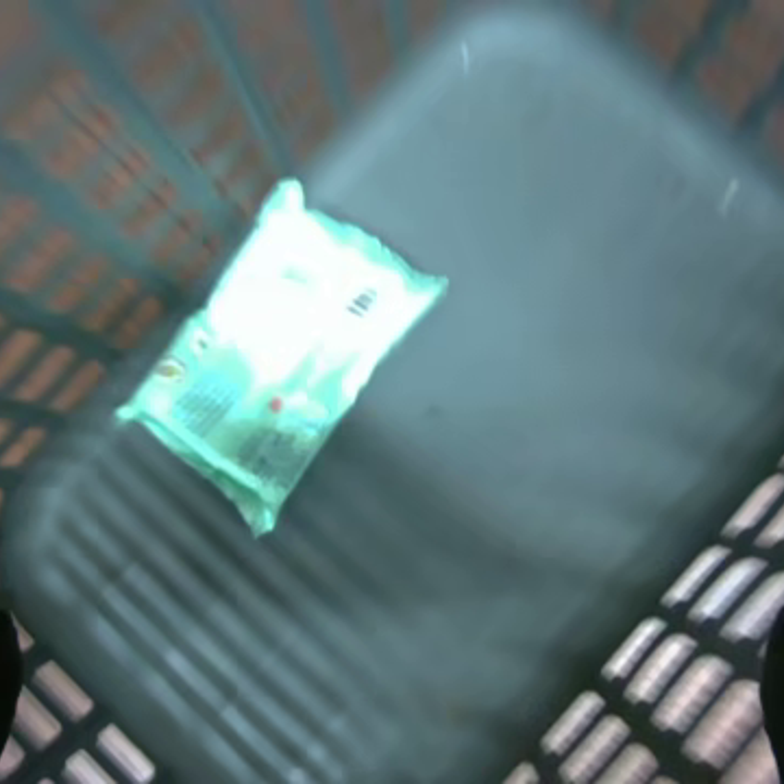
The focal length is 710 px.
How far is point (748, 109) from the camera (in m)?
0.287
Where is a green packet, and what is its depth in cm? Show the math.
Pixel: (242, 399)
Edges: (194, 465), (365, 231)
Size in pixels = √((365 - 194)² + (465 - 231)²) = 290 px
Physical size ≈ 12.1 cm
Depth = focal length × physical size / size in pixels = 710 × 12.1 / 290 = 29.6 cm
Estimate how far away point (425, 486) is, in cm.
30.2
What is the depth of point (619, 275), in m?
0.307
